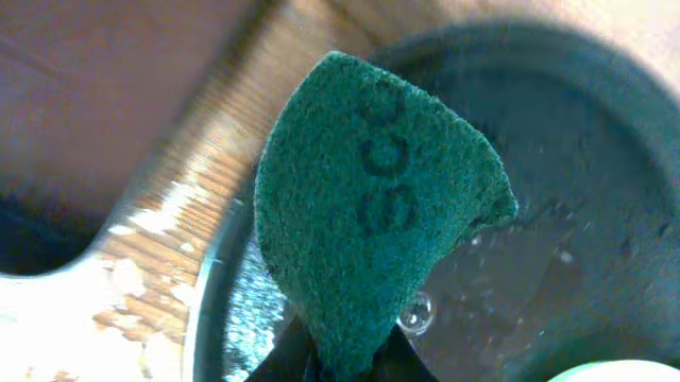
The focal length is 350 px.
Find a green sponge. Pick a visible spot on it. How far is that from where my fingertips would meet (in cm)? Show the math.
Where the fingertips would meet: pixel (339, 313), depth ≈ 9.5 cm
Green sponge: pixel (384, 186), depth ≈ 6.9 cm
Forward = object depth - fingertip depth = 6.9 - 9.5 = -2.6 cm
Right of the fingertips ≈ 0.9 cm
Down from the fingertips ≈ -3.5 cm
Total distance = √(forward² + right² + down²) = √((-2.6)² + 0.9² + (-3.5)²) = 4.5 cm
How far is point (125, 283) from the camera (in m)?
0.161
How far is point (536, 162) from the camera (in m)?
0.212
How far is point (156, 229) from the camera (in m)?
0.163
